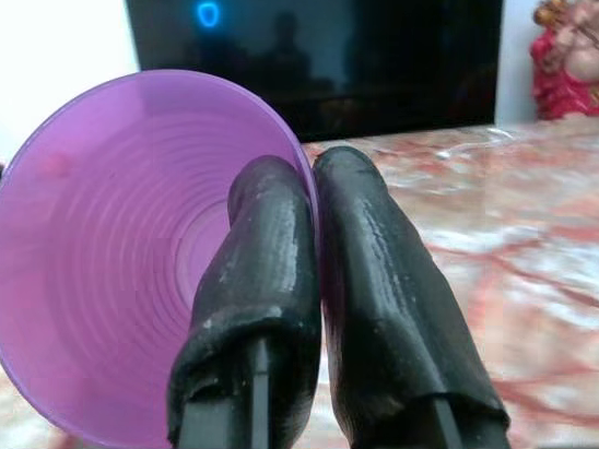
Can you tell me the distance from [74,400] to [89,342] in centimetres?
1.9

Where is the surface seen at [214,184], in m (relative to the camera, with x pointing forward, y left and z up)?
(0.141, 0.027, 0.013)

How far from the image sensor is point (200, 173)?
0.449ft

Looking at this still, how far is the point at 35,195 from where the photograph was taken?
0.108 m

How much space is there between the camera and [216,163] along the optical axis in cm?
13.5

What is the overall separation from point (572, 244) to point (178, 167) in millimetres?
450

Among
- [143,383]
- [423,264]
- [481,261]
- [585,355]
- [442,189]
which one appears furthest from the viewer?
[442,189]

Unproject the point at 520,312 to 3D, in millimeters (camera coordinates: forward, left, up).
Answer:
(360, -178, -71)

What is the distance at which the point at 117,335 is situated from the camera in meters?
0.121

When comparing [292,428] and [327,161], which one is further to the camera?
[327,161]

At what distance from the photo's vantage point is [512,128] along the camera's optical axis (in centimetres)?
93.1

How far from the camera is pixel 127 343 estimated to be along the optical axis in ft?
0.399

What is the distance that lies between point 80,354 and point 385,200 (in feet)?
0.270

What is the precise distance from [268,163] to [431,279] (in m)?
0.038

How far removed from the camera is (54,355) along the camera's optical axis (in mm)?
101

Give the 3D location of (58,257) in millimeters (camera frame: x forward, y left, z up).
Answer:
(114, 63, -9)

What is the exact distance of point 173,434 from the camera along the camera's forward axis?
0.062 m

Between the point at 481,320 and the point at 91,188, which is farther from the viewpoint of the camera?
the point at 481,320

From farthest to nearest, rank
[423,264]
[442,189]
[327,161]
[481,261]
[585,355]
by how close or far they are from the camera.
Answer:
[442,189], [481,261], [585,355], [327,161], [423,264]

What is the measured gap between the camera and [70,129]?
0.348 ft

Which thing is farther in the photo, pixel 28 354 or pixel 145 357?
pixel 145 357

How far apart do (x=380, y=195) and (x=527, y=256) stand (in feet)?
1.372
